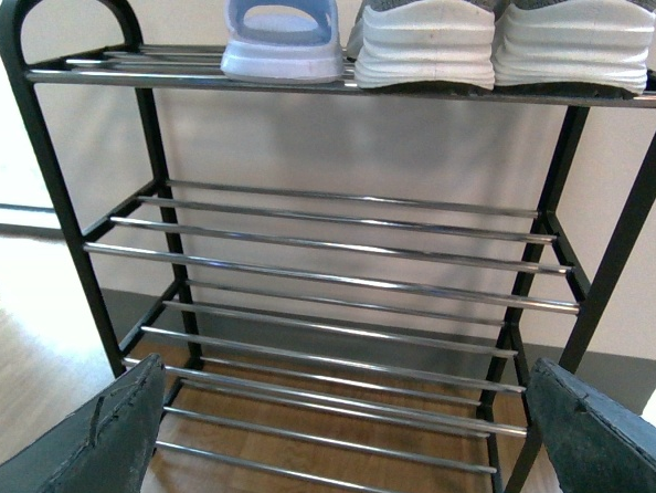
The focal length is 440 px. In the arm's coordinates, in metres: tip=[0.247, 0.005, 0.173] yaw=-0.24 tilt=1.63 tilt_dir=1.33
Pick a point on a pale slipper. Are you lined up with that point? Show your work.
Pale slipper: pixel (281, 38)
Going straight down, the gripper lands: below the picture
Offset right in the picture ≈ -0.029 m
Offset up in the picture ≈ 0.282 m
Picture right, in the arm's axes = (cos(yaw), sin(yaw)) = (cos(-0.24), sin(-0.24)) = (0.971, -0.238)
Picture up, in the arm's axes = (-sin(yaw), cos(yaw)) = (0.238, 0.971)
Move = offset right · picture right + offset up · picture up = -0.029 · (0.971, -0.238) + 0.282 · (0.238, 0.971) = (0.039, 0.281) m
Target = tip + move = (0.247, 0.005) + (0.039, 0.281) = (0.286, 0.286) m
Distance to move = √(0.039² + 0.281²) = 0.284 m
Lined up (within 0.02 m)? 0.284 ≥ 0.02, so no
